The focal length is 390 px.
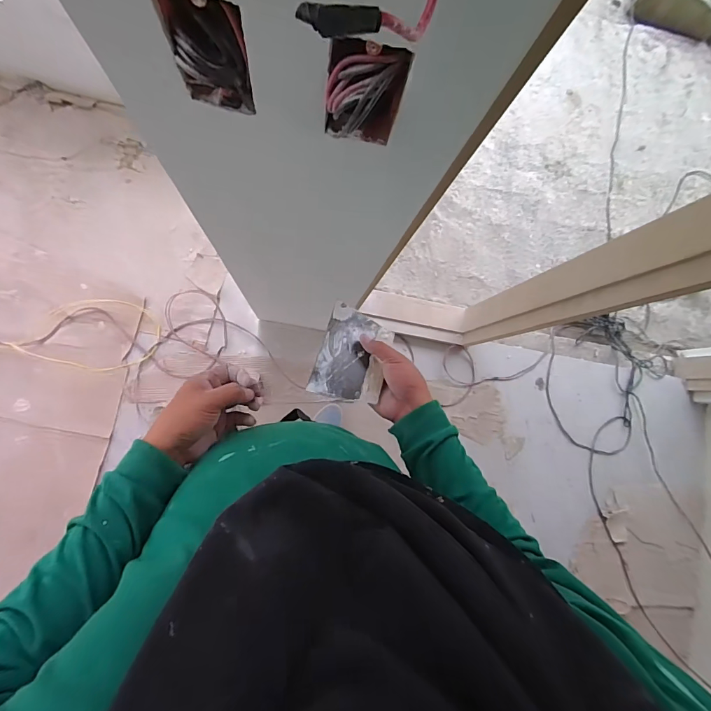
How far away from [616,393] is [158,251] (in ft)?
6.264

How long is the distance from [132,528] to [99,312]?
1.258 m

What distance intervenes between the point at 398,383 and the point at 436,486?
13.6 cm

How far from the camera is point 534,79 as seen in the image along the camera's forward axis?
1.787m

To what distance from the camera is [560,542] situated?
1.605 metres

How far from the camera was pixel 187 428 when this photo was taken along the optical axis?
41.5 centimetres

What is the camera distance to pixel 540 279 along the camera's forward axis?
3.386ft

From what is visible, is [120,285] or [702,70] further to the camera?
[702,70]

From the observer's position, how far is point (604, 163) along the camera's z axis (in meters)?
1.761

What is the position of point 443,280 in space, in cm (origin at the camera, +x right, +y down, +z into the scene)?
(39.2, -33.3, 173.8)

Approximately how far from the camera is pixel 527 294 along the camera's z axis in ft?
3.591

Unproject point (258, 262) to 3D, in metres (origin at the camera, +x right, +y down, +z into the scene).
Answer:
(-0.173, -0.166, 0.696)

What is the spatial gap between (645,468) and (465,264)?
1172 millimetres

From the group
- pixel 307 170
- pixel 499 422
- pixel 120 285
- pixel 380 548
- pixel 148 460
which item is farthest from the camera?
pixel 499 422

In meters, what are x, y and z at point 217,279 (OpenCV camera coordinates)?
(-0.508, -0.279, 1.432)

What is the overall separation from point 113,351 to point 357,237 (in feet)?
3.681

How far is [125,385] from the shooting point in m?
1.369

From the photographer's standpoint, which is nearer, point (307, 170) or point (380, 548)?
point (380, 548)

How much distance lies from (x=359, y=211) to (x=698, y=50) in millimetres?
2255

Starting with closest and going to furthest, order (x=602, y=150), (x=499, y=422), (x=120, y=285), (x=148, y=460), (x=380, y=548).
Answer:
(x=380, y=548) < (x=148, y=460) < (x=120, y=285) < (x=499, y=422) < (x=602, y=150)

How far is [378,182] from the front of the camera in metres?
0.619

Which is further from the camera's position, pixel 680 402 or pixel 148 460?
pixel 680 402

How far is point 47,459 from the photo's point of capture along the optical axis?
1334 millimetres
